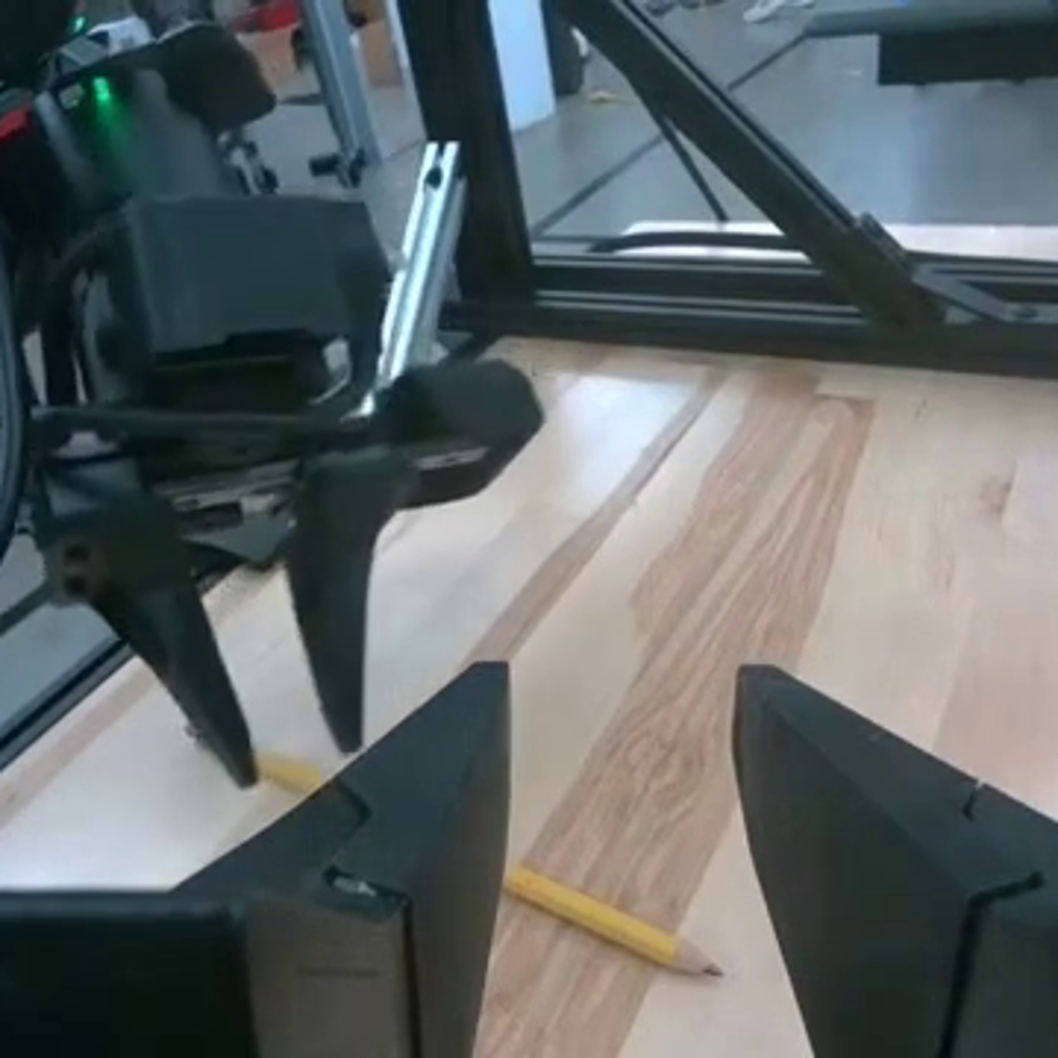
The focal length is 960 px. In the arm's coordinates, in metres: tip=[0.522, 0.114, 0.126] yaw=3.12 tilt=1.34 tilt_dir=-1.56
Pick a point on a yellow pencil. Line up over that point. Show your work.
Yellow pencil: at (692, 959)
Where the gripper would land: below the picture
Gap right in the picture ≈ 0.009 m
Gap up in the picture ≈ 0.052 m
Picture right, in the arm's axes = (cos(yaw), sin(yaw)) = (cos(3.12), sin(3.12)) = (-1.000, 0.022)
Picture up, in the arm's axes = (-sin(yaw), cos(yaw)) = (-0.022, -1.000)
Move = gap right · picture right + gap up · picture up = 0.009 · (-1.000, 0.022) + 0.052 · (-0.022, -1.000) = (-0.010, -0.052) m
Target = tip + move = (0.522, 0.114) + (-0.010, -0.052) = (0.512, 0.062) m
Length of the move = √((-0.010)² + (-0.052)²) = 0.053 m
Lined up already (within 0.02 m)? 0.053 ≥ 0.02, so no
